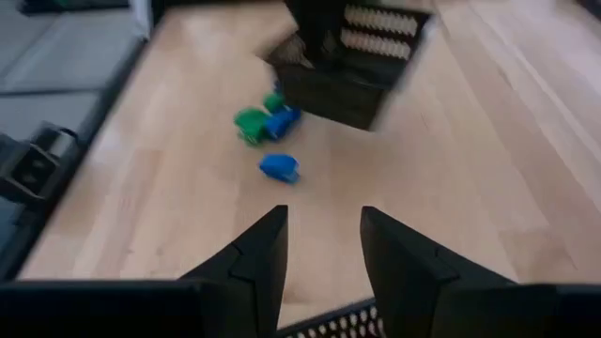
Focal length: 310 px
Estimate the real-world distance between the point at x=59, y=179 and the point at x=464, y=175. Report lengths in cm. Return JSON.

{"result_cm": 41.7}

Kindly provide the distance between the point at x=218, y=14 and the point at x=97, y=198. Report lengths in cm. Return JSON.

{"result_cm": 39.8}

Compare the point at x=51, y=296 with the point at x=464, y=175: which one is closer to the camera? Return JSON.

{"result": "point at x=51, y=296"}

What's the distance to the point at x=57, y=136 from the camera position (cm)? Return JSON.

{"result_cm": 33.6}

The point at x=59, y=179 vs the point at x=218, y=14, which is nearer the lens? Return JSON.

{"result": "point at x=59, y=179"}

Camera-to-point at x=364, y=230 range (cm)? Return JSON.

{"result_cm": 10.0}

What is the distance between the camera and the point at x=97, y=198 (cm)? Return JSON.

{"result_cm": 31.1}

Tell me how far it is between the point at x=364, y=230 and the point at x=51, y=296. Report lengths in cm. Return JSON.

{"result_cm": 8.3}

